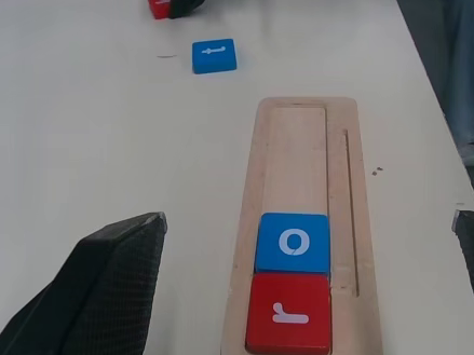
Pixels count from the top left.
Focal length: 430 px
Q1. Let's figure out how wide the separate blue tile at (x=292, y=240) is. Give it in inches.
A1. roughly 1.2 inches

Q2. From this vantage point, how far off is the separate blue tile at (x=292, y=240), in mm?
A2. roughly 187 millimeters

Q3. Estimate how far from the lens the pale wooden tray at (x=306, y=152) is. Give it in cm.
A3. roughly 23.7 centimeters

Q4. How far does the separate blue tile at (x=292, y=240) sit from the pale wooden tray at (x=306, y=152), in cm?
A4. roughly 6.6 centimeters

